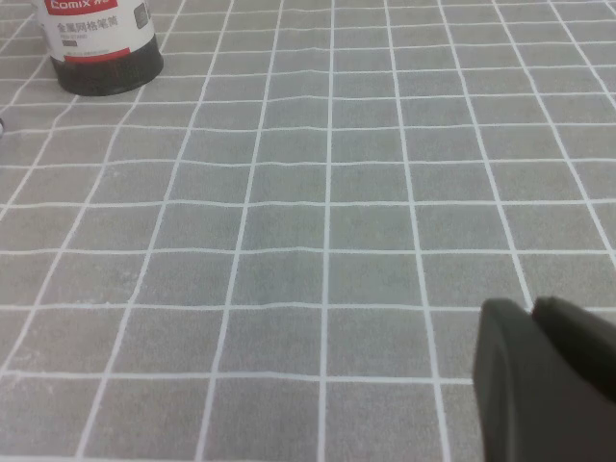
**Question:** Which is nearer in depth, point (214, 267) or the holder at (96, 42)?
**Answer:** It's point (214, 267).

